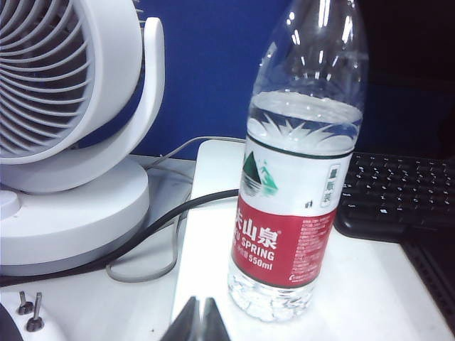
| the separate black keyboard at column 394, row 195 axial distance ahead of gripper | 23.4 centimetres. |
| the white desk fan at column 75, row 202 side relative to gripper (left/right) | Left. |
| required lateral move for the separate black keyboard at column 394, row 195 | Right. |
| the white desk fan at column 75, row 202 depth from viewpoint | 31.9 centimetres. |
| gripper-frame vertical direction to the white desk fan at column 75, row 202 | Down. |
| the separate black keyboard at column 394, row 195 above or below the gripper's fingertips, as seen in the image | Above. |
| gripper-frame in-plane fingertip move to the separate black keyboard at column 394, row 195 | Right by 18.2 centimetres, then down by 11.5 centimetres. |
